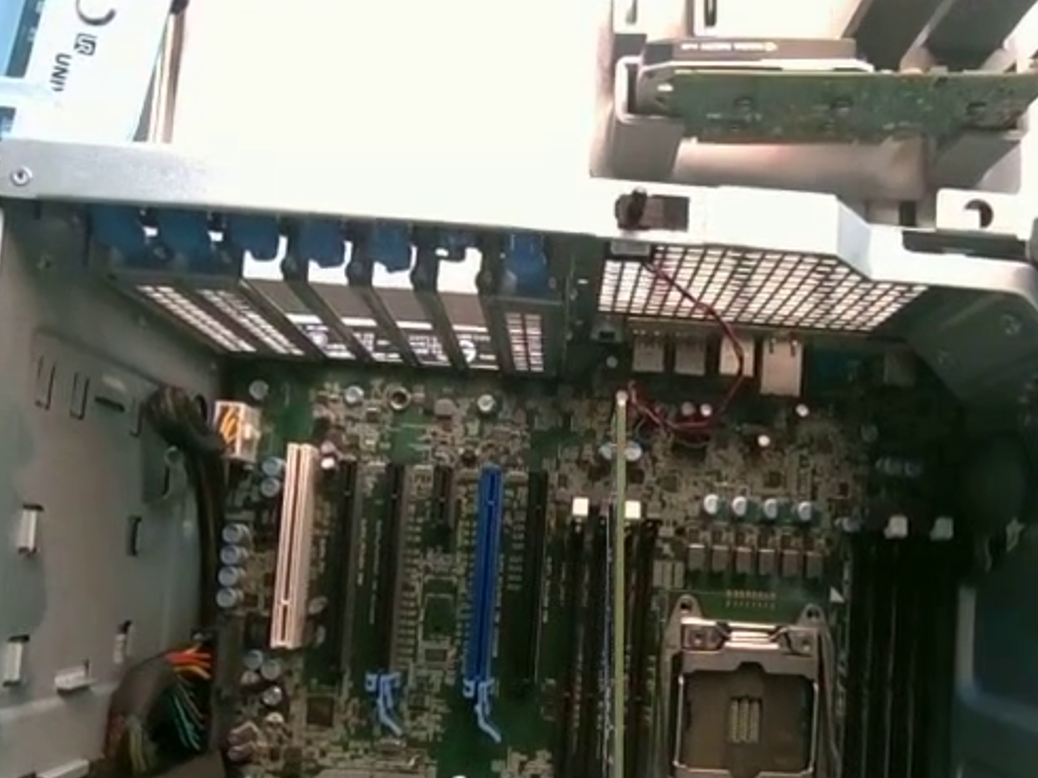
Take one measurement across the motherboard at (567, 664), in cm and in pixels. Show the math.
Physical span ≈ 30.3 cm
Edges: (237, 672), (939, 657)
Span in pixels = sqrt((939 - 237)^2 + (672 - 657)^2) = 702 px
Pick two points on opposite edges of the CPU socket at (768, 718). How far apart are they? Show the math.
Physical span ≈ 7.1 cm
Edges: (670, 714), (830, 721)
Span in pixels = sqrt((830 - 670)^2 + (721 - 714)^2) = 160 px
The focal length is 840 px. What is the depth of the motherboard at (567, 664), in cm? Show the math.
Depth = focal length * physical span / span in pixels = 840 * 30.3 / 702 = 36.3 cm
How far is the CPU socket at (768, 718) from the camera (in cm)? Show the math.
Depth = focal length * physical span / span in pixels = 840 * 7.1 / 160 = 37.3 cm
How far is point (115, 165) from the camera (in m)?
0.219
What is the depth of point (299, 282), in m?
0.265
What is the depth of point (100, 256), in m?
0.258
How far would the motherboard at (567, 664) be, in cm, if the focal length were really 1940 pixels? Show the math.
Depth = focal length * physical span / span in pixels = 1940 * 30.3 / 702 = 83.7 cm
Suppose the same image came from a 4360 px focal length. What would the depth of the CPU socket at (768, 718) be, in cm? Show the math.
Depth = focal length * physical span / span in pixels = 4360 * 7.1 / 160 = 193.5 cm
